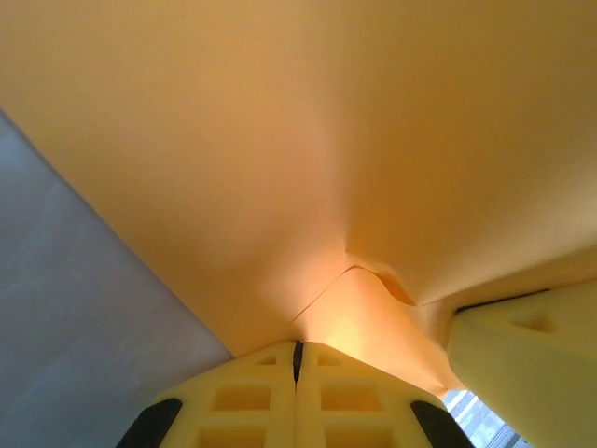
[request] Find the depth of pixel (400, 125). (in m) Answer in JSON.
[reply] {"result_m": 0.073}
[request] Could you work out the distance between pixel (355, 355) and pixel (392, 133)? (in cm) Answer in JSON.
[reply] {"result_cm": 6.5}
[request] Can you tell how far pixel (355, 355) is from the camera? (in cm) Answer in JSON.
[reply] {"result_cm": 10.6}
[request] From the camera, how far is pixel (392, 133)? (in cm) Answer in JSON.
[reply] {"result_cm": 7.4}
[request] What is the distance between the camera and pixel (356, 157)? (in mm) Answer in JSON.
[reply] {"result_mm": 77}
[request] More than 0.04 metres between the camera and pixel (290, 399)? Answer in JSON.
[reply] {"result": true}
